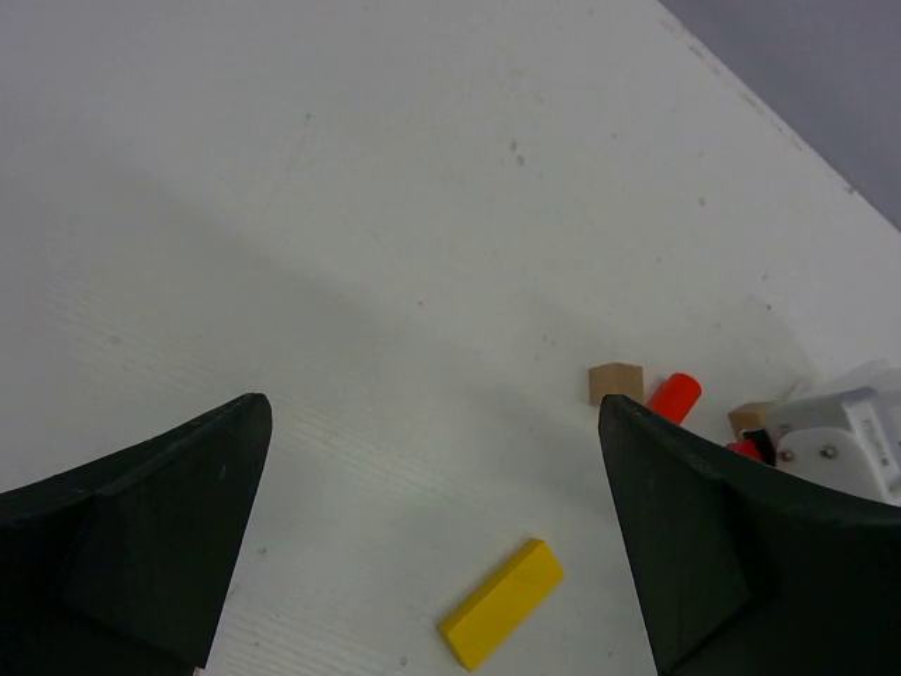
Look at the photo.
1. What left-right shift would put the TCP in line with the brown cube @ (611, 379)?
right: 10.3 centimetres
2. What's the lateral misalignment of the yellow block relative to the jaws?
right: 1.5 centimetres
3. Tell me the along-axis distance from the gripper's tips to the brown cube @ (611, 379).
12.7 centimetres
